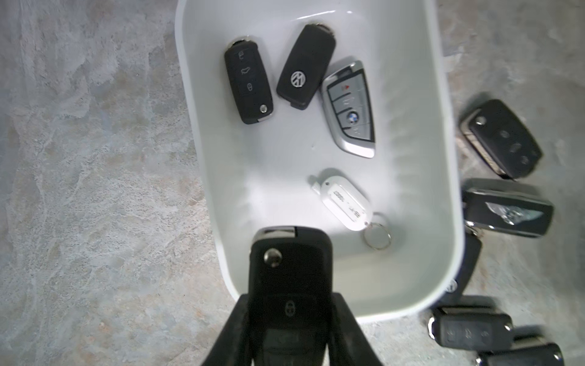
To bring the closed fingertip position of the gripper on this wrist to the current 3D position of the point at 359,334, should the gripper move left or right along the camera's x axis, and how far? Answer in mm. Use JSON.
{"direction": "right", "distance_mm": 24}

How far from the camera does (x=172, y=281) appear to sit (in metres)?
0.223

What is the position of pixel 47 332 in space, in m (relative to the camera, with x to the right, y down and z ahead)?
(-0.291, 0.165, 0.245)

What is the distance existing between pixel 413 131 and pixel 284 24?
14.5 centimetres

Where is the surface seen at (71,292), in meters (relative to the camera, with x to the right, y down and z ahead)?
(-0.253, 0.117, 0.237)

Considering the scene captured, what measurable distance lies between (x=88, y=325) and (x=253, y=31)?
1.164ft

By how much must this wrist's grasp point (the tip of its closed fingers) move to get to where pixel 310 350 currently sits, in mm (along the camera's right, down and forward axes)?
(9, 10, -15)

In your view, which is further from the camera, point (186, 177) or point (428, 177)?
point (186, 177)

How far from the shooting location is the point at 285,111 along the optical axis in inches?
7.73

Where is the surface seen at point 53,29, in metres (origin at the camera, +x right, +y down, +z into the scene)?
(-0.248, -0.154, 0.215)

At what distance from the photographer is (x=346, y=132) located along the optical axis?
18.2 centimetres

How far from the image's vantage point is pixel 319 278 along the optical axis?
7.8 centimetres

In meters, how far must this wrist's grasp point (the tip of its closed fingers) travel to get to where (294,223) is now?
0.111

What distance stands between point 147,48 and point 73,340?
325 millimetres

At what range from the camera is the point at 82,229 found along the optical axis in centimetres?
22.9

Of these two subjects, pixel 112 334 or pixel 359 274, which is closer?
pixel 359 274

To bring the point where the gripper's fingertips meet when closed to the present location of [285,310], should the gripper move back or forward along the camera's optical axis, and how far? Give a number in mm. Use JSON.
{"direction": "back", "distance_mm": 18}

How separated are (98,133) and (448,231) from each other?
33.2 centimetres

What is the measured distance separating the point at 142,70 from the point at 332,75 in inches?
7.54

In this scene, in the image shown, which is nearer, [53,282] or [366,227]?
[366,227]

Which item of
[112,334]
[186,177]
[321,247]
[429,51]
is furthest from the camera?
[112,334]

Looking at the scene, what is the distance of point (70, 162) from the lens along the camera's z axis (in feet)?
0.734

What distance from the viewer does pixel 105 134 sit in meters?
0.217

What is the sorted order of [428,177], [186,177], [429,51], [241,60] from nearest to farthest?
[429,51] → [428,177] → [241,60] → [186,177]

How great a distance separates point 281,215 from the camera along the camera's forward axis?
8.13 inches

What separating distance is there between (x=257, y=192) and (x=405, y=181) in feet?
0.450

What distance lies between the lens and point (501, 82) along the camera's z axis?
0.180 meters
